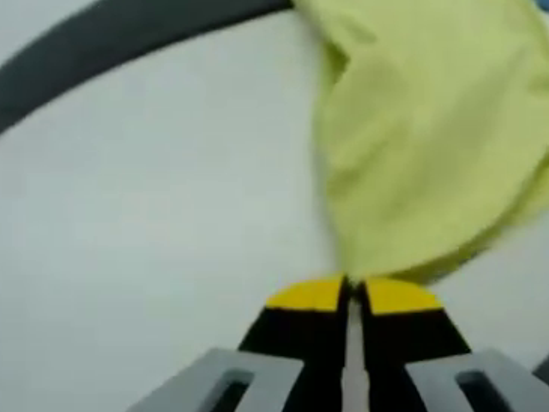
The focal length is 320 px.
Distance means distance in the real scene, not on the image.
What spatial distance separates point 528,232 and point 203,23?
26.6 centimetres

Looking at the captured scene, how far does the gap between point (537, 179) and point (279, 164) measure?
0.17 meters

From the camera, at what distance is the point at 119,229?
151mm

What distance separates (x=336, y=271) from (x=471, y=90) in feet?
0.46

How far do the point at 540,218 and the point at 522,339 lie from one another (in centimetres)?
8.0

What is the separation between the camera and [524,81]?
7.33 inches

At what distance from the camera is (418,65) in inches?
6.93

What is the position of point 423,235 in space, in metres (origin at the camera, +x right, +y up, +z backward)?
(0.067, -0.015, -0.135)

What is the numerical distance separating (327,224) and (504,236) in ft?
0.34

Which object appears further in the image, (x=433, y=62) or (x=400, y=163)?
(x=433, y=62)

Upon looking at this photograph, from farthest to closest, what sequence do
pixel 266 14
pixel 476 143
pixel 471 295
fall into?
pixel 266 14 → pixel 476 143 → pixel 471 295

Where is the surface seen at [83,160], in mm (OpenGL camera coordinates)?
(-115, 20, -164)

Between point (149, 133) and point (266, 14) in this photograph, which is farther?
point (266, 14)

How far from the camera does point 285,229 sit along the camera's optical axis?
152 mm

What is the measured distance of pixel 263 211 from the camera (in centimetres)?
15.6

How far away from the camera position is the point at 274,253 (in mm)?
148

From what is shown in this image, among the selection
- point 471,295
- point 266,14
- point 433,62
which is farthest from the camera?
point 266,14

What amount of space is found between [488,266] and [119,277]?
7.38 inches

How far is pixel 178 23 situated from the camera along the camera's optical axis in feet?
0.68

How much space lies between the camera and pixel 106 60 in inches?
7.59

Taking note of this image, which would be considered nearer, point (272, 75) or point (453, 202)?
point (453, 202)

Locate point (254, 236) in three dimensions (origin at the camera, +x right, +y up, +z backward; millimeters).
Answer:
(-9, -15, -151)

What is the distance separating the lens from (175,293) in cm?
14.0
